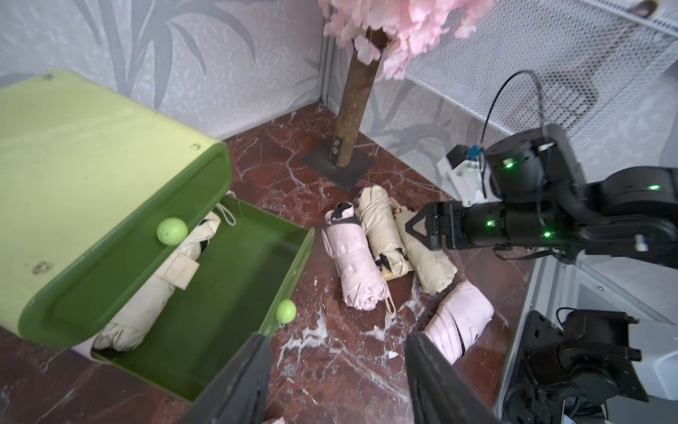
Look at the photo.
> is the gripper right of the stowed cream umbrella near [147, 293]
Yes.
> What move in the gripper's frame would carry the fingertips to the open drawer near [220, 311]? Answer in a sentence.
The TCP reaches the open drawer near [220, 311] after a tool-frame translation of 13.8 centimetres to the left, 13.9 centimetres down and 13.8 centimetres forward.
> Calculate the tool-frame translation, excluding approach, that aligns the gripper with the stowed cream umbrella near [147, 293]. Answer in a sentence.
The gripper should go 19.1 centimetres to the left and 8.8 centimetres down.
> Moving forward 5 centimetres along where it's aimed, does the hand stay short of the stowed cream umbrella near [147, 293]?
Yes.
